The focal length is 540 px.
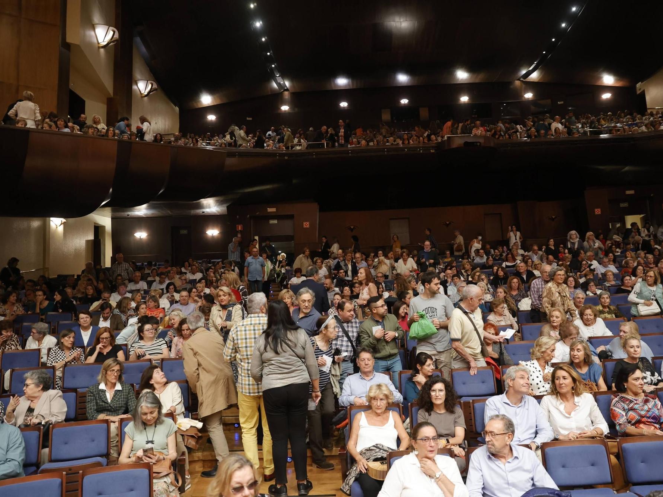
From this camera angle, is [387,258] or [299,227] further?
[299,227]

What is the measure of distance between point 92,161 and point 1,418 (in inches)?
264

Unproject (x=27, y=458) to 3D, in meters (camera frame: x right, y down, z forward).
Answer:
(-2.11, 1.46, 3.75)

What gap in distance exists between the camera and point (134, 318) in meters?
6.32

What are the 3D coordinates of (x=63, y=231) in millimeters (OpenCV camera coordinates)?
(-6679, -419, 13439)

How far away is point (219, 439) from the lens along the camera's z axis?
4243mm

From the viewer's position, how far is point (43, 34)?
35.6ft

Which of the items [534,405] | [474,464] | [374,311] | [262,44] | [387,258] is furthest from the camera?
[262,44]

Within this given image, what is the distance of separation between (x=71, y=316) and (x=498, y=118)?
15.0 m

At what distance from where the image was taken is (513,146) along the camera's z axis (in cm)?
1470

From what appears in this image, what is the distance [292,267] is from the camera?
46.6ft

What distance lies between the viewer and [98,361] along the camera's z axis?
543 cm

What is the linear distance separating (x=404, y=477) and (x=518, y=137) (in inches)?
533

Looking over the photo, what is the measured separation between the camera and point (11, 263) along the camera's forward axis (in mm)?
10167

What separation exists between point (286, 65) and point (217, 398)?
14101mm

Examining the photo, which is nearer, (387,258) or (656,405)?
(656,405)

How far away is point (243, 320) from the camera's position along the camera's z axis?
398cm

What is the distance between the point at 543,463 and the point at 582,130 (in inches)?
533

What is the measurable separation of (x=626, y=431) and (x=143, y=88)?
14361 mm

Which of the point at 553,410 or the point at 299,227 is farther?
the point at 299,227

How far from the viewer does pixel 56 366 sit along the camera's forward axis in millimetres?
5397

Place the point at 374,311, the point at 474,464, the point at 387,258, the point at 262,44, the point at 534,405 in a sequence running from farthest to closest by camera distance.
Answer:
the point at 262,44 > the point at 387,258 > the point at 374,311 > the point at 534,405 > the point at 474,464

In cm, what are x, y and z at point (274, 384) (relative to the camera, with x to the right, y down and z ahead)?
(-38, 91, 359)
